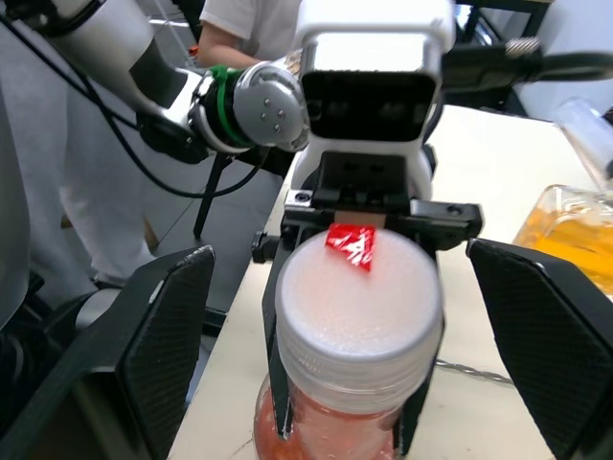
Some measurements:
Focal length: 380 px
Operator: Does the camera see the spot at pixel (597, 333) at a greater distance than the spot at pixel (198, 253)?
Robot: No.
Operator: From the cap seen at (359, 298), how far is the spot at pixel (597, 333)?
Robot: 0.041 metres.
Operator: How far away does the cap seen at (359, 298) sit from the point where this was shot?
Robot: 0.081 metres.
